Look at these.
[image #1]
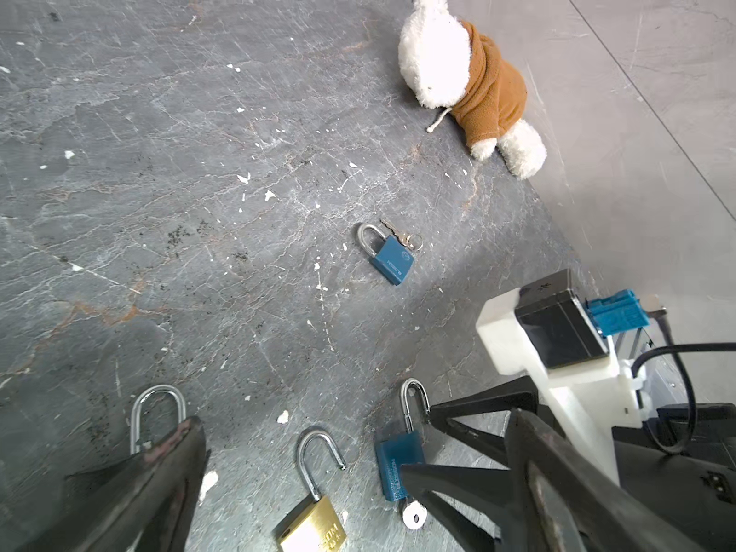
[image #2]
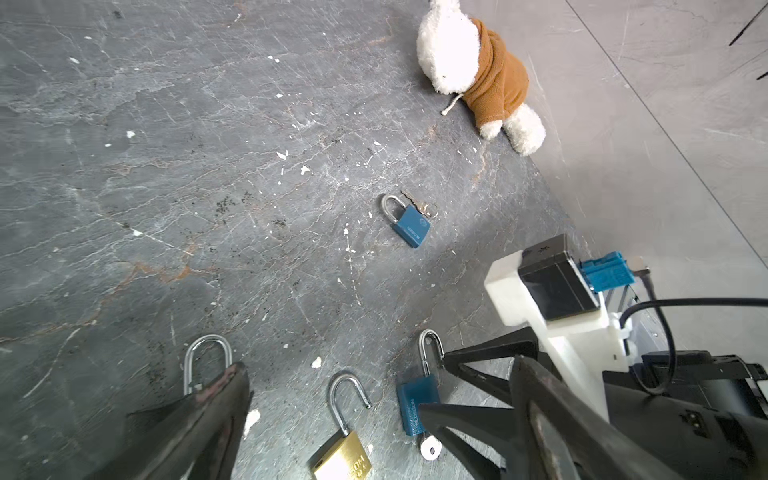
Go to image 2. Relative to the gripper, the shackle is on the left.
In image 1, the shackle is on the left.
